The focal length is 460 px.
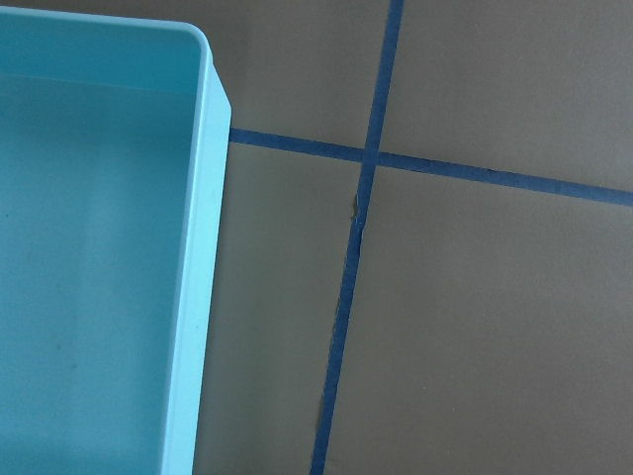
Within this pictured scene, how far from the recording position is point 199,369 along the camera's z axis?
1.053 ft

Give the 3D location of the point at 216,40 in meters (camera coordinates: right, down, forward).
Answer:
(-0.075, -0.144, 0.336)

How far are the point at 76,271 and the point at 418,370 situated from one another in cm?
26.4

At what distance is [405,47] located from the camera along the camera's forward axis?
33.4 cm

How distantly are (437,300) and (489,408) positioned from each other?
8.9 cm

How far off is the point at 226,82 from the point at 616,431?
38.8 cm

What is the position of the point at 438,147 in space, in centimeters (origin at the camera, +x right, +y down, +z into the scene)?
(8.8, -6.4, 33.5)

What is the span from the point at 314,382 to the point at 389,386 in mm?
56

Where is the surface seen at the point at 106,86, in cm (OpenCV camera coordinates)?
(-15.6, -11.0, 33.7)

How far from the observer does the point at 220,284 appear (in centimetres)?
34.0

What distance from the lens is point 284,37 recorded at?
33.5 centimetres

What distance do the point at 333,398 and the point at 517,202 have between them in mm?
198

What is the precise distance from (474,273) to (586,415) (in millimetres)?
134

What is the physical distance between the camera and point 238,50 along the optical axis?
336mm

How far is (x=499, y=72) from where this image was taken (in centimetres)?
33.2

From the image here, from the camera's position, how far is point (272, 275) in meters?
0.339

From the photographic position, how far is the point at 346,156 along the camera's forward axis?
0.336 m

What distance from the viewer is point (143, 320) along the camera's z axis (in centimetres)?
33.9
